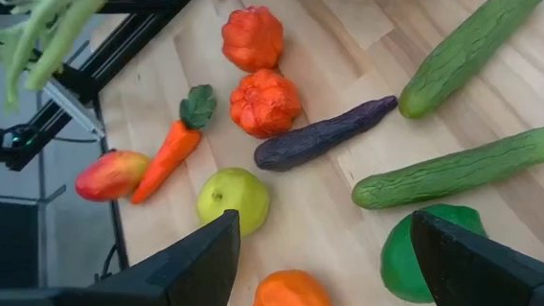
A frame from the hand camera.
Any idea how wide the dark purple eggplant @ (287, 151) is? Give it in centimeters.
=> 2.9
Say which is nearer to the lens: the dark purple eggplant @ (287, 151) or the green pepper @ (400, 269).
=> green pepper
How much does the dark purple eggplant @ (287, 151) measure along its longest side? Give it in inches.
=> 6.0
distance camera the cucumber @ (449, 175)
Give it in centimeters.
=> 25.6
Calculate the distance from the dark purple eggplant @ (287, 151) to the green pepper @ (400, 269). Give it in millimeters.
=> 165
